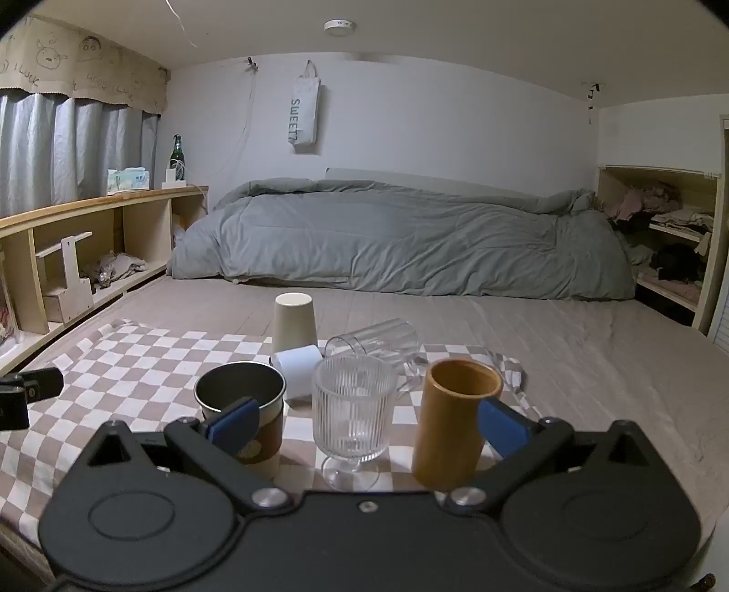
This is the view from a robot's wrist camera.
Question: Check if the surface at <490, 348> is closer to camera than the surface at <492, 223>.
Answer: yes

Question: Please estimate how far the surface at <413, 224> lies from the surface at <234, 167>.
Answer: 85.1 cm

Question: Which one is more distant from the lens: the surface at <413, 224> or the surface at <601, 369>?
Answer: the surface at <413, 224>

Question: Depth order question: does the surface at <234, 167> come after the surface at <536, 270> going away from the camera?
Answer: yes

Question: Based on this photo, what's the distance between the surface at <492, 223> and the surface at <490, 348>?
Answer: 69.1 cm

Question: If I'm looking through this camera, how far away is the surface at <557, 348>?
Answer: 77.7 cm

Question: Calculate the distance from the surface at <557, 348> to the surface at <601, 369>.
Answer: 13.5 cm

